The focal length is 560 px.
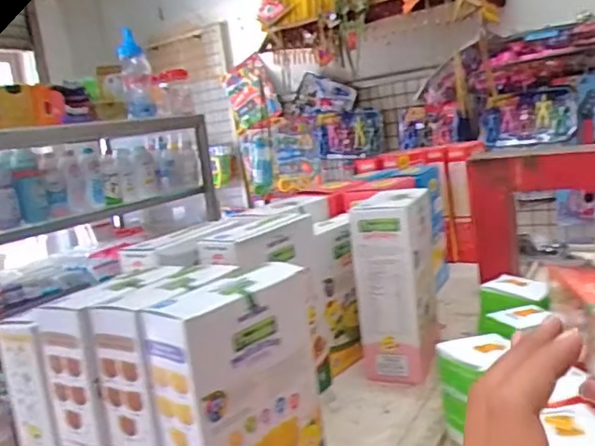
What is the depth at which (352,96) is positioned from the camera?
2.208 m

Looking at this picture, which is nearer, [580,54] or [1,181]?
[1,181]

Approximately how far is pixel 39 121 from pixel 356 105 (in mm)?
1181

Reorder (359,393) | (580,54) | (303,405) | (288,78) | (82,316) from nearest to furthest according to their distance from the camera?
(82,316)
(303,405)
(359,393)
(580,54)
(288,78)

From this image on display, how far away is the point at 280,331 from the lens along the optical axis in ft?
1.126

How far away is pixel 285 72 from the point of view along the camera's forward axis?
2176 millimetres

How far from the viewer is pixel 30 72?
2545mm

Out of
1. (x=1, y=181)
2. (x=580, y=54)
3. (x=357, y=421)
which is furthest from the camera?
(x=580, y=54)

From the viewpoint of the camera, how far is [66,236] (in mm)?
2359

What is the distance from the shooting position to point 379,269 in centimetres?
51.9

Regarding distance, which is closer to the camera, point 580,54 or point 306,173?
point 580,54

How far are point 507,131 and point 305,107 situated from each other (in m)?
0.839

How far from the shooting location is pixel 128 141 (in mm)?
2205

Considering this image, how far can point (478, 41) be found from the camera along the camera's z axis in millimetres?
1695

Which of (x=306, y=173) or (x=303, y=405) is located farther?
(x=306, y=173)

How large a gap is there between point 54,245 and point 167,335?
2.271 metres

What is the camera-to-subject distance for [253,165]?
247.3 cm

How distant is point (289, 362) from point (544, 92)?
1.704 metres

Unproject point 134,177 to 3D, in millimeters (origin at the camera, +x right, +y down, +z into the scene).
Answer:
(-516, -143, 1772)

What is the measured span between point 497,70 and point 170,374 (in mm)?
1731

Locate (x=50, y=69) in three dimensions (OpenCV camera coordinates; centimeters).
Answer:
(-116.5, -72.5, 262.9)

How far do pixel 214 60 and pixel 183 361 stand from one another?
2.544 meters

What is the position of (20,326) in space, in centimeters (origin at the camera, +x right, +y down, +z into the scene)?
(-17.5, 6.5, 35.3)
